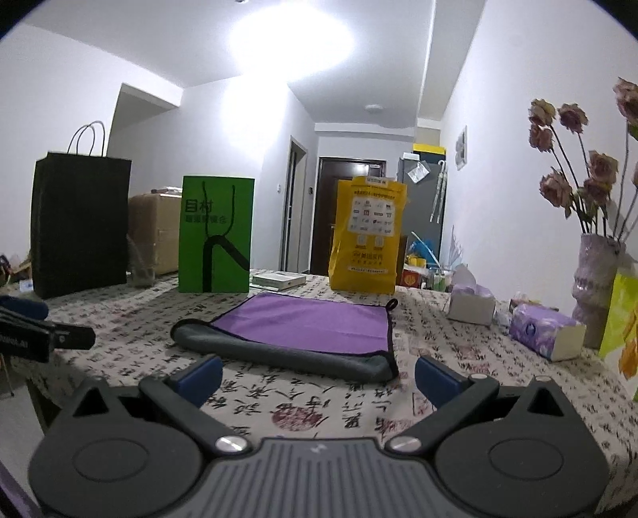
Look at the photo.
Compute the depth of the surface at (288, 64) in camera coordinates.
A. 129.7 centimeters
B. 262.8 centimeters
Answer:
B
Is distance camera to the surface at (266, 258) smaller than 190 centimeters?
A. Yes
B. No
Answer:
B
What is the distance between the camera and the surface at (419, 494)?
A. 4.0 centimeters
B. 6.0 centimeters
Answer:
A
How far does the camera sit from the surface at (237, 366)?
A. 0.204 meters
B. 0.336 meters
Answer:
B
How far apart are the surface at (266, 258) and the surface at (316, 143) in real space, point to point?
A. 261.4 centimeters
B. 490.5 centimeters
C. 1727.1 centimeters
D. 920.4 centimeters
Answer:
A
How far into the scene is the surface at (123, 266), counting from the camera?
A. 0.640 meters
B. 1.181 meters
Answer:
A
